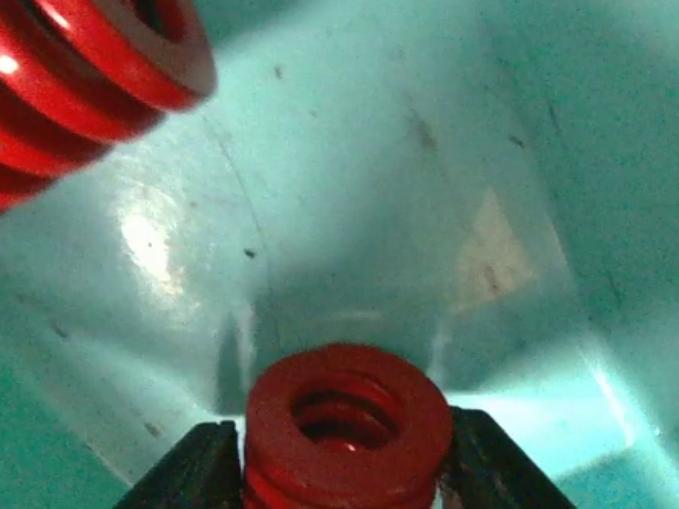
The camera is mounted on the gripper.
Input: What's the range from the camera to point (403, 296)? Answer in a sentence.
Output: Seen from the camera, point (403, 296) lies at a depth of 9.9 centimeters.
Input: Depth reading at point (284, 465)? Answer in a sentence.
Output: Point (284, 465) sits 7.8 centimeters from the camera.
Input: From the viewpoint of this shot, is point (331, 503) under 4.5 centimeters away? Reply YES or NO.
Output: NO
